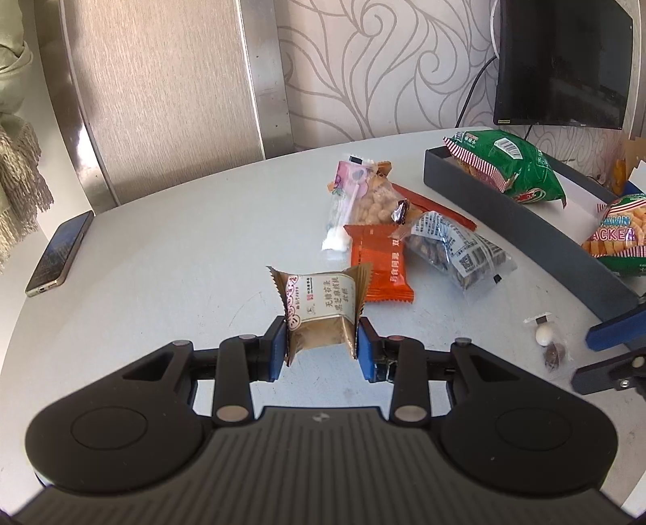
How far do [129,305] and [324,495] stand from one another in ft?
0.846

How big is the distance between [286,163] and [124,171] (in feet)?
0.946

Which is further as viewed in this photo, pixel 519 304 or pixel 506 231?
pixel 506 231

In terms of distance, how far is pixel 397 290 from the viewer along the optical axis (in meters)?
0.203

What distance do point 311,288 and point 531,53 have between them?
73.4 cm

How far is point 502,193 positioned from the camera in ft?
0.764

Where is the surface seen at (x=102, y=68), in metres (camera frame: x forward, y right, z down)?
(0.306, -0.340, -0.289)

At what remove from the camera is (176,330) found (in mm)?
207

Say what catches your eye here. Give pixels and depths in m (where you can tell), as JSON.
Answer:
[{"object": "crinkly brown pastry packet", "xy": [321, 313], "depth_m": 0.141}, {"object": "smartphone", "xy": [61, 253]}, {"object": "smooth white table", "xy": [170, 250], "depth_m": 0.284}]

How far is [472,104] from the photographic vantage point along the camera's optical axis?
0.592 meters

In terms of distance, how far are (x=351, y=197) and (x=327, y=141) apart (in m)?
0.355

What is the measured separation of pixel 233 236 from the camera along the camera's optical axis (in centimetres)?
29.2

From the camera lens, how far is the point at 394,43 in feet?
1.535

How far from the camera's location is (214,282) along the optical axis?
24.5cm

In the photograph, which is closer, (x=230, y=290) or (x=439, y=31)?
(x=230, y=290)

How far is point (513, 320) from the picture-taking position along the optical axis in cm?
18.4

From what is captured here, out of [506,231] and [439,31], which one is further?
[439,31]

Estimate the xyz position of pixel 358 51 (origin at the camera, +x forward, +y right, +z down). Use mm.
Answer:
(464, 66, -376)
